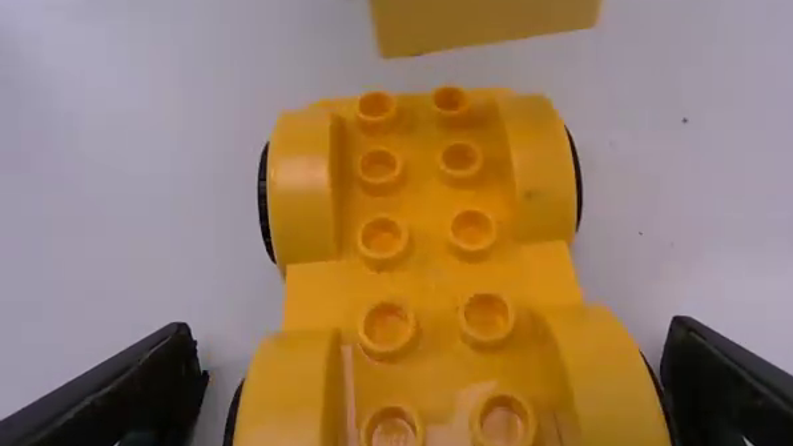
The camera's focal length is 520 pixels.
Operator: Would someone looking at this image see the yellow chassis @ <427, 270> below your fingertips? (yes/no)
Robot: No.
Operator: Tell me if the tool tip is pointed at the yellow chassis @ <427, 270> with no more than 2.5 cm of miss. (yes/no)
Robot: Yes.
